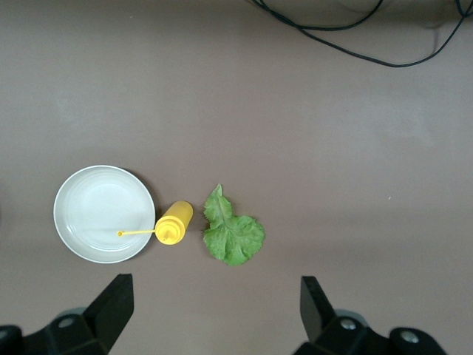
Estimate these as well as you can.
claw tip to the yellow squeeze bottle near x=171, y=225 distance (m):
0.30
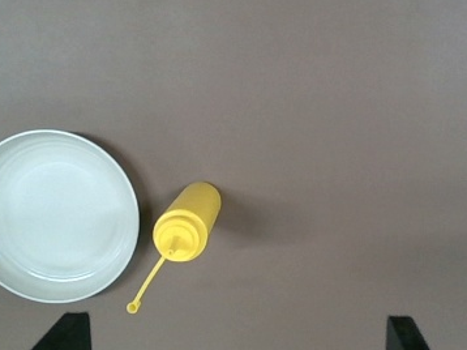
claw tip to the yellow squeeze bottle near x=184, y=226 distance (m):
0.28
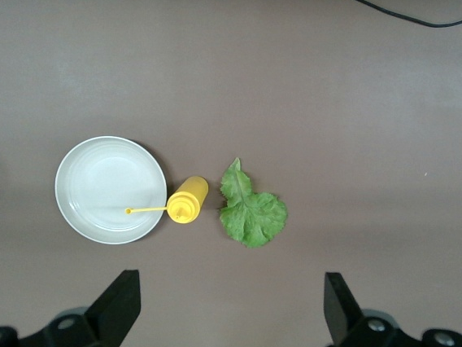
claw tip to the yellow squeeze bottle near x=184, y=204 distance (m):
0.29
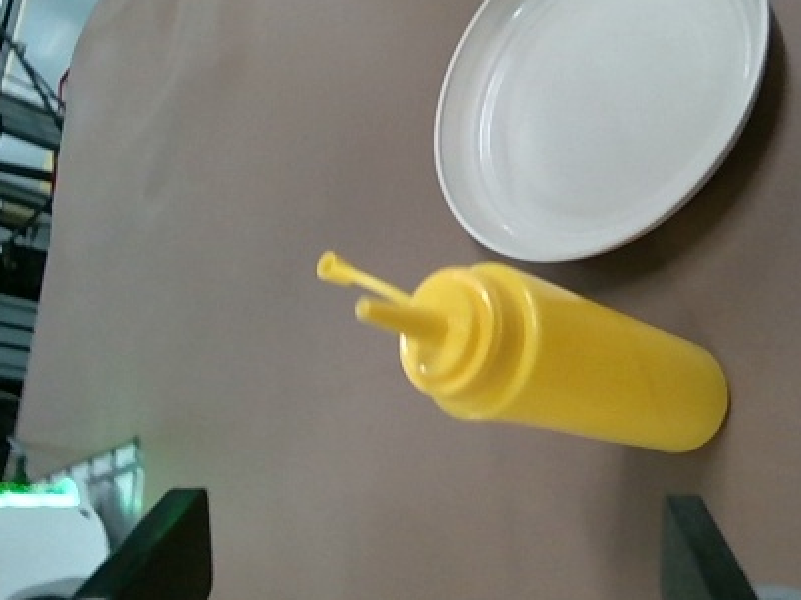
claw tip to the plate near x=604, y=72 distance (m):
0.29
